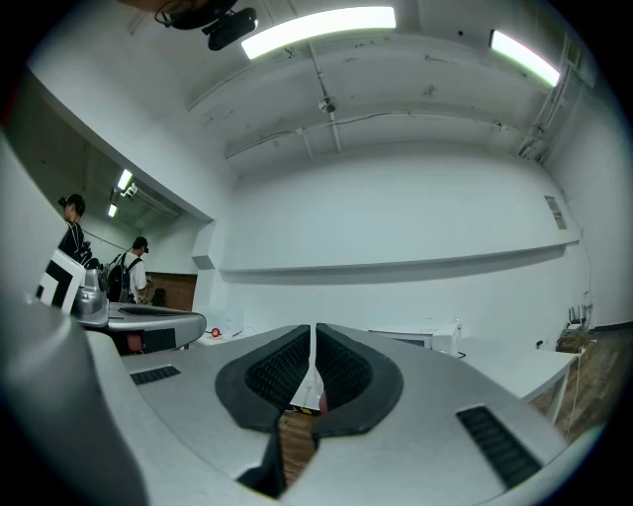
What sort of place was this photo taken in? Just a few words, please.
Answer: A white-walled indoor workspace
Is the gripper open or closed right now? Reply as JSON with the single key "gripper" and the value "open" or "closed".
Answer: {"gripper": "open"}
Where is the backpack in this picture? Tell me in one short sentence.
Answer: The backpack is on the back of a person in a white top and dark cap.
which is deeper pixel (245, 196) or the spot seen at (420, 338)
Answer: Pixel (245, 196)
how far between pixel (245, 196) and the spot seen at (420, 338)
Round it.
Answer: 2.4m
